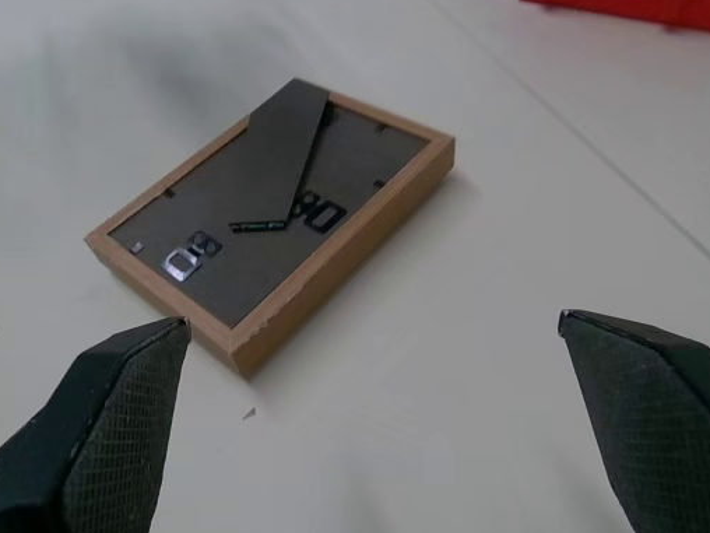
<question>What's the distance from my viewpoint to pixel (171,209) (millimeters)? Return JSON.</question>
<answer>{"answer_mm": 275}</answer>
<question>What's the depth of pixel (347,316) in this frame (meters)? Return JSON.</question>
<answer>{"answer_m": 0.253}</answer>
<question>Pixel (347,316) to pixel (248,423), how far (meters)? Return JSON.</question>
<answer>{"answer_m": 0.066}</answer>
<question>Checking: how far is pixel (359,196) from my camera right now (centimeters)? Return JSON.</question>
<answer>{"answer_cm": 26.4}</answer>
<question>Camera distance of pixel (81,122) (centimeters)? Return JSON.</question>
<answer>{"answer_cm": 38.2}</answer>
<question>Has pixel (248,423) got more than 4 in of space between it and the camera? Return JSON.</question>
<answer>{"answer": true}</answer>
